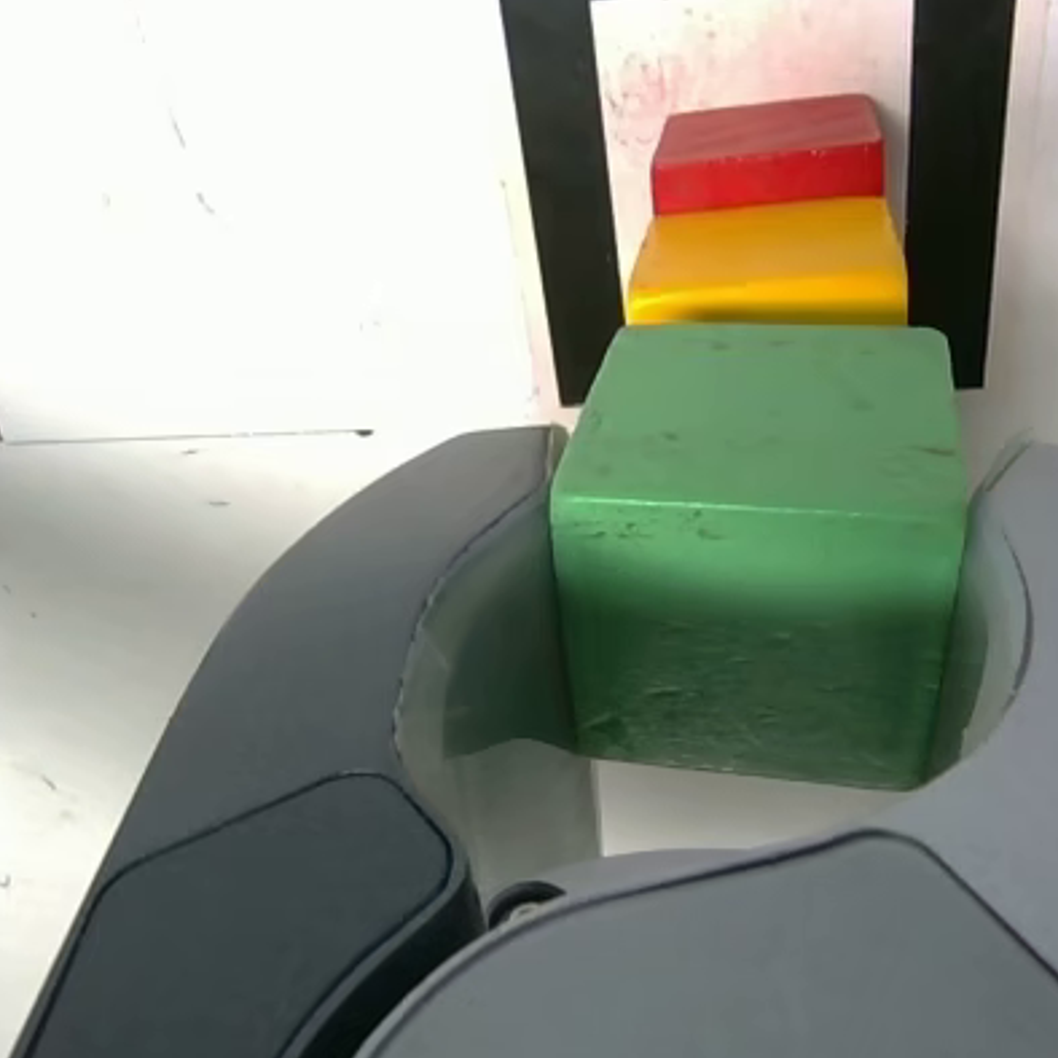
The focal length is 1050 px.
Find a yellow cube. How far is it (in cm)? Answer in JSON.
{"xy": [823, 259], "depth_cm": 15.7}
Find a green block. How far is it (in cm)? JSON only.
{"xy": [763, 482], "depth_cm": 10.3}
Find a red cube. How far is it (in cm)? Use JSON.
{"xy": [785, 151], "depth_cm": 17.8}
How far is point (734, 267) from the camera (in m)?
0.161
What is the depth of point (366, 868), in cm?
6.9
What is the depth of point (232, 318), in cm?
25.8
